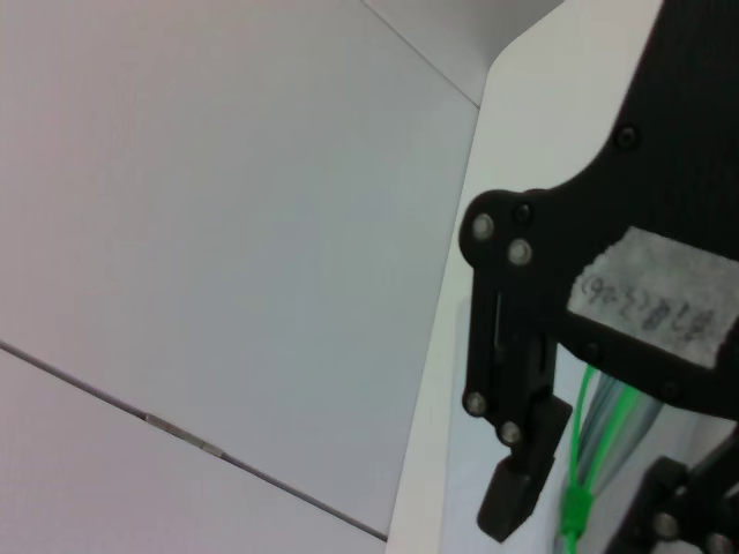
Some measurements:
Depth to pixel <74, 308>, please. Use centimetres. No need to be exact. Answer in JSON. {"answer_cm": 35}
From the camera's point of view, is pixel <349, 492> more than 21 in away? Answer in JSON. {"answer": false}
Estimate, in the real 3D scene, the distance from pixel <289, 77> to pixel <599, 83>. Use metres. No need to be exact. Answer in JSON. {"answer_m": 0.22}
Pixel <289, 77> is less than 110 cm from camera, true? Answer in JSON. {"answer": true}
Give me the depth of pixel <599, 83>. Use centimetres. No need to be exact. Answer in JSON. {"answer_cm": 50}
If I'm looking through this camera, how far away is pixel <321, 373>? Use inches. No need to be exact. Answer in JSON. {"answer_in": 17}
